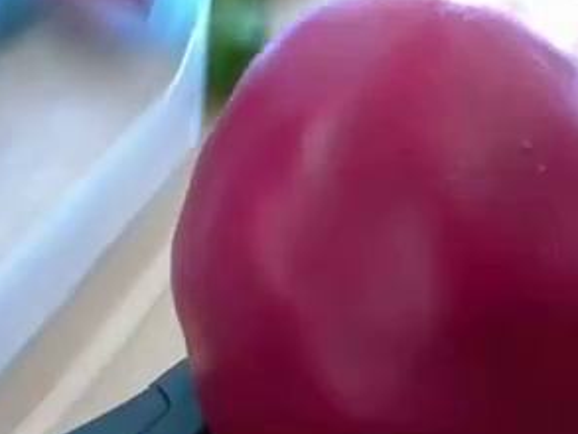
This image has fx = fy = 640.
Is the gap between the camera and the point at column 129, row 338 smaller than 14 in? Return a boolean. Answer: True
Checking: how far is the point at column 87, row 365 from my camera right now? Answer: Around 11.1 in.
How much extra depth does the point at column 58, row 103 have over the point at column 261, row 367? Answer: Around 11.7 in.
What distance separates the point at column 440, row 34 from the camera? Answer: Around 2.4 in.
How much distance separates the camera from the point at column 456, row 150? Answer: Around 2.2 in.
The point at column 440, row 34 and the point at column 261, row 367: distance? Answer: Around 1.4 in.
If I'm looking through this camera, how far away is the point at column 152, row 330? Answer: Around 11.5 in.
